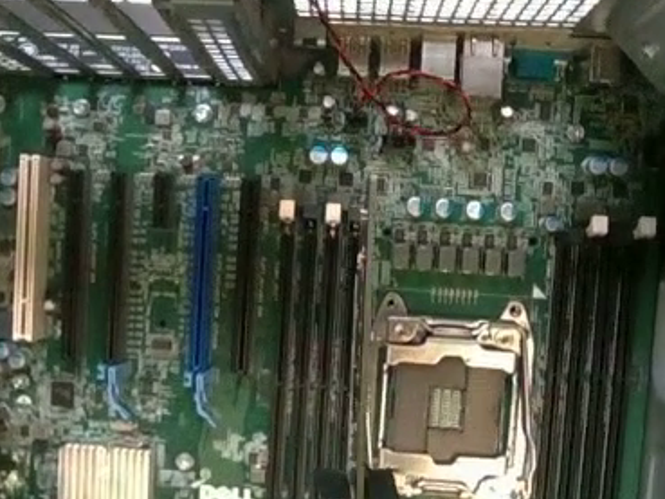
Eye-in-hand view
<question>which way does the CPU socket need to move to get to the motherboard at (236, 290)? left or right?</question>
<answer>left</answer>
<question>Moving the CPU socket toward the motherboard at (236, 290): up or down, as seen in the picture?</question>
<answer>up</answer>
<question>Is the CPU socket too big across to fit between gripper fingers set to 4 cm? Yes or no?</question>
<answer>Yes.</answer>
